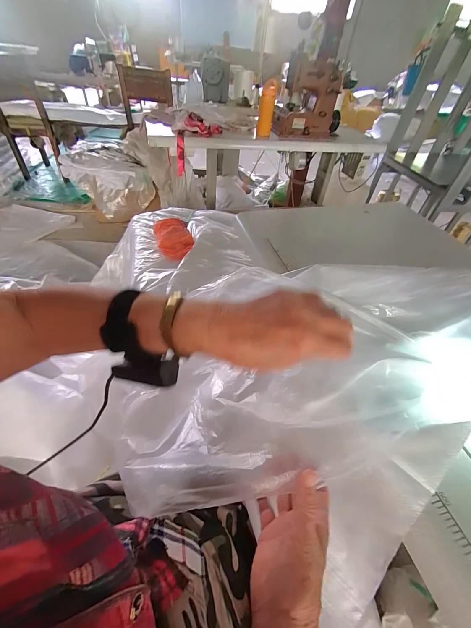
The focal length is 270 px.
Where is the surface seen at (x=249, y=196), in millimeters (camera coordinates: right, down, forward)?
(111, -898, 2069)

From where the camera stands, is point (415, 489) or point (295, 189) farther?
point (295, 189)

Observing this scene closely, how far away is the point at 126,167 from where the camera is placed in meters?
1.574

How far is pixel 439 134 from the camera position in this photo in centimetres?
158.5

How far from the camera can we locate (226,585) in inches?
12.90

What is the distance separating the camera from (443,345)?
0.378 meters

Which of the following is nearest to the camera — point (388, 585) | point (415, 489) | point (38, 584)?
point (38, 584)

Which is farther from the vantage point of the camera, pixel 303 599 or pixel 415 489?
pixel 415 489

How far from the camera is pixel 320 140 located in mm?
1328

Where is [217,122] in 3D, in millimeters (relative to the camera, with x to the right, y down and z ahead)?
(-87, -912, 1292)

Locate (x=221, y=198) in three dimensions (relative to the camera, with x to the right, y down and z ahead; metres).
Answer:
(-0.102, -0.838, 1.965)

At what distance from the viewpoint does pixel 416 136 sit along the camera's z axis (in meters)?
1.581

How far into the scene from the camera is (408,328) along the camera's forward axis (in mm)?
394

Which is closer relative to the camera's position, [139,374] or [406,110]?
[139,374]

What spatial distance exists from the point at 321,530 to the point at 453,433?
172mm

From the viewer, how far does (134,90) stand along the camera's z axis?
5.877 ft

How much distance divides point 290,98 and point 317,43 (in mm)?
449

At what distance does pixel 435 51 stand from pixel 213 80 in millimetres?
1147

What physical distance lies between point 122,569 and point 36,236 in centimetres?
191.2

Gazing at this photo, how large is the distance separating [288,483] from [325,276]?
293mm

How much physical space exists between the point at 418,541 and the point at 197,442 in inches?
9.45

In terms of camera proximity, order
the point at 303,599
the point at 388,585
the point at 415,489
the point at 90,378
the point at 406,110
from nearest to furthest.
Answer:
the point at 303,599
the point at 415,489
the point at 388,585
the point at 90,378
the point at 406,110

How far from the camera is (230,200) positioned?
1989 mm
